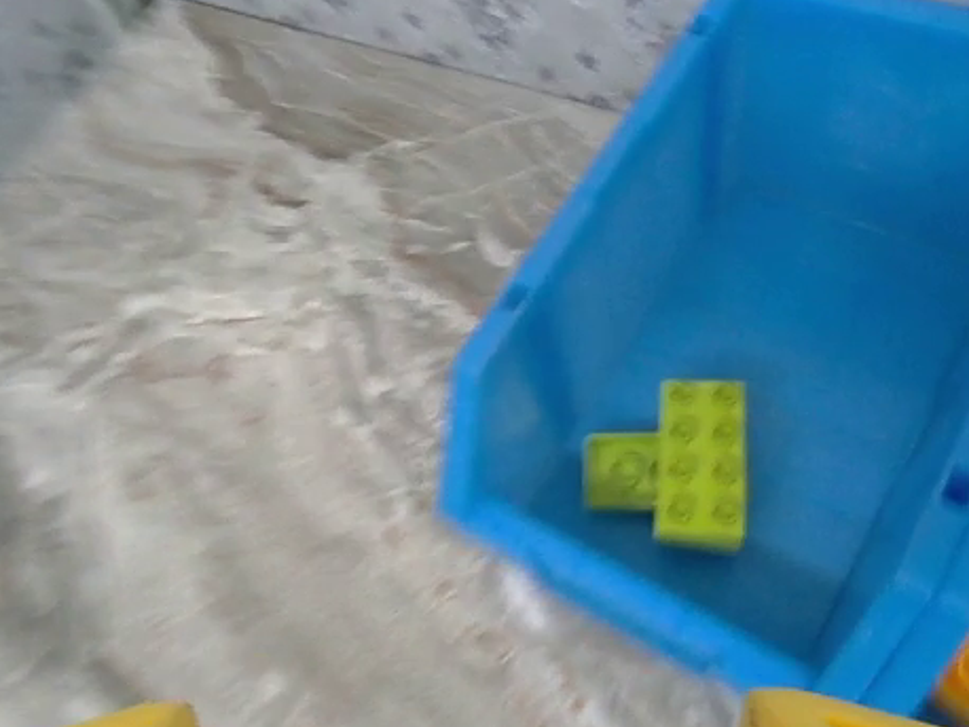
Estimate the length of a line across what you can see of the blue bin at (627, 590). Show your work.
Real span: about 24.8 cm
Edge pixels: (652, 645), (935, 5)
Apparent span = sqrt((935 - 652)^2 + (645 - 5)^2) = 700 px
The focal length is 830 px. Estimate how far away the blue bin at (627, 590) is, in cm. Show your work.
Distance from the camera = focal length * real span / apparent span = 830 * 24.8 / 700 = 29.4 cm
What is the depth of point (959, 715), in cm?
26.8
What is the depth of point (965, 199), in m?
0.336
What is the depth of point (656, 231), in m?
0.351
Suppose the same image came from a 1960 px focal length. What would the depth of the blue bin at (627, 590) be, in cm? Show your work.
Distance from the camera = focal length * real span / apparent span = 1960 * 24.8 / 700 = 69.4 cm
